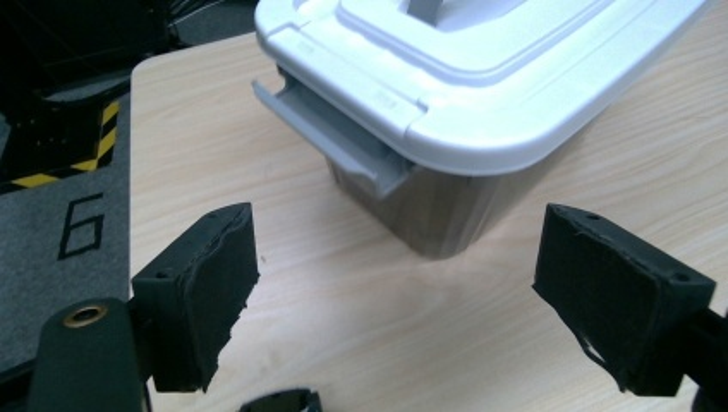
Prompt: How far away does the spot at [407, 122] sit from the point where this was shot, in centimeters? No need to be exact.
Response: 14 cm.

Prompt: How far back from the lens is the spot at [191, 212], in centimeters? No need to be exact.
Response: 29 cm.

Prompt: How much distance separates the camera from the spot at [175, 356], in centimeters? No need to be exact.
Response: 7 cm.

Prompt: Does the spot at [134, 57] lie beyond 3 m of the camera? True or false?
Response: False.

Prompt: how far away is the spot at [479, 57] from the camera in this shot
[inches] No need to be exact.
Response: 6 in.

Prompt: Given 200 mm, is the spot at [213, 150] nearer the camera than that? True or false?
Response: False.

